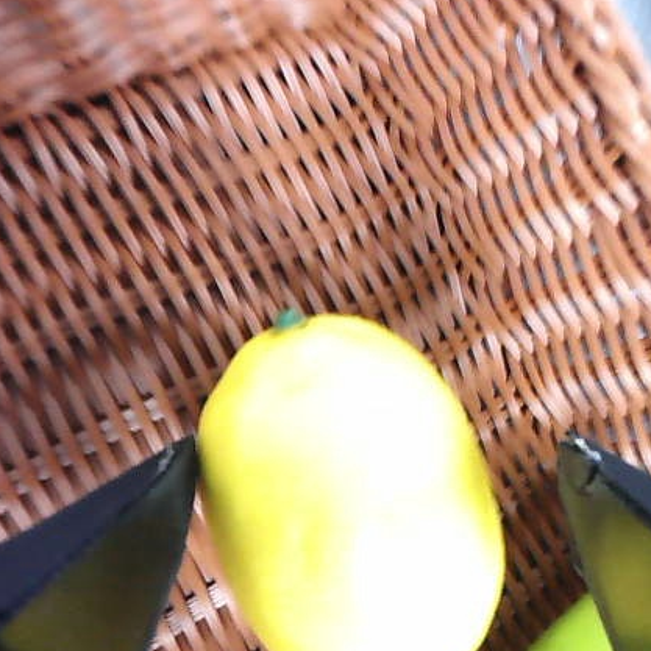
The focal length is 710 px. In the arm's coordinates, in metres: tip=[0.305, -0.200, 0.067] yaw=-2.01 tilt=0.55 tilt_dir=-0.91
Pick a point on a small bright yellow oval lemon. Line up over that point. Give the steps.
Small bright yellow oval lemon: pixel (345, 503)
Going straight down, the gripper lands at: (379, 458)
Offset right in the picture ≈ -0.008 m
Offset up in the picture ≈ -0.007 m
Picture right, in the arm's axes = (cos(yaw), sin(yaw)) = (cos(-2.01), sin(-2.01)) = (-0.425, -0.905)
Picture up, in the arm's axes = (-sin(yaw), cos(yaw)) = (0.905, -0.425)
Move = offset right × picture right + offset up × picture up = -0.008 × (-0.425, -0.905) + (-0.007) × (0.905, -0.425) = (-0.003, 0.010) m
Target = tip + move = (0.305, -0.200) + (-0.003, 0.010) = (0.302, -0.190) m
Length of the move = √((-0.003)² + 0.010²) = 0.010 m
Lined up to begin with (within 0.02 m)? 0.010 < 0.02, so yes
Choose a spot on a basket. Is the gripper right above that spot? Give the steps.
Basket: pixel (339, 144)
Going straight down, the gripper lands at: (379, 458)
Offset right in the picture ≈ 0.001 m
Offset up in the picture ≈ 0.077 m
Picture right, in the arm's axes = (cos(yaw), sin(yaw)) = (cos(-2.01), sin(-2.01)) = (-0.425, -0.905)
Picture up, in the arm's axes = (-sin(yaw), cos(yaw)) = (0.905, -0.425)
Move = offset right × picture right + offset up × picture up = 0.001 × (-0.425, -0.905) + 0.077 × (0.905, -0.425) = (0.069, -0.034) m
Target = tip + move = (0.305, -0.200) + (0.069, -0.034) = (0.374, -0.234) m
Length of the move = √(0.069² + (-0.034)²) = 0.077 m
Lined up (within 0.02 m)? 0.077 ≥ 0.02, so no
